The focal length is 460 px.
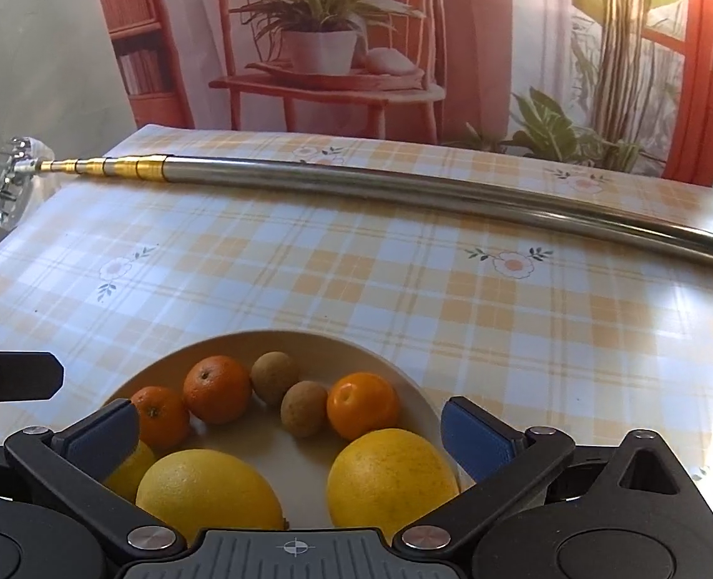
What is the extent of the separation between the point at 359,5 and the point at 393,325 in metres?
0.621

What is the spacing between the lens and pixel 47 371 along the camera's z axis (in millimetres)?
148

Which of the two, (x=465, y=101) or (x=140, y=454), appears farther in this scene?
(x=465, y=101)

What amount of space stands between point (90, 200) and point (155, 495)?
1.371ft

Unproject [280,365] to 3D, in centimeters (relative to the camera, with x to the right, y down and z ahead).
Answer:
(-4.1, 4.1, 24.9)

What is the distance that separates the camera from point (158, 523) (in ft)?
0.189

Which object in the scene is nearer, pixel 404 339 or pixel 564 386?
pixel 564 386

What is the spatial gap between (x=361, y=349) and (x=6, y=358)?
0.175 metres

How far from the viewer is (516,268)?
1.112 ft

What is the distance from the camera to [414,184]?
38.7cm

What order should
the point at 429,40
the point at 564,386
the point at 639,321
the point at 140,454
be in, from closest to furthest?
1. the point at 140,454
2. the point at 564,386
3. the point at 639,321
4. the point at 429,40

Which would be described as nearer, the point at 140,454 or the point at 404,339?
the point at 140,454

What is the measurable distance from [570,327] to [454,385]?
3.78 inches

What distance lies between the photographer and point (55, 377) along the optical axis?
15.1 cm

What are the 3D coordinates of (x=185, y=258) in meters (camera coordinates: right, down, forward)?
(-0.140, -0.026, 0.367)

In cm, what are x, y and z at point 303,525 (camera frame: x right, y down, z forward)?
(-2.3, 11.3, 20.3)

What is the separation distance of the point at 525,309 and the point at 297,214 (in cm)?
21.0

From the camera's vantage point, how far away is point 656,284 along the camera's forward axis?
31.7 centimetres

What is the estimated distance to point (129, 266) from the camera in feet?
1.200

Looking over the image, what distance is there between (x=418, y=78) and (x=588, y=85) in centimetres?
29.0

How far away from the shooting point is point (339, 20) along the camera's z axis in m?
0.709

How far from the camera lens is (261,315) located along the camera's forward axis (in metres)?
0.317

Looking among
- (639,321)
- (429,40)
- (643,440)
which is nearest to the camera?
(643,440)
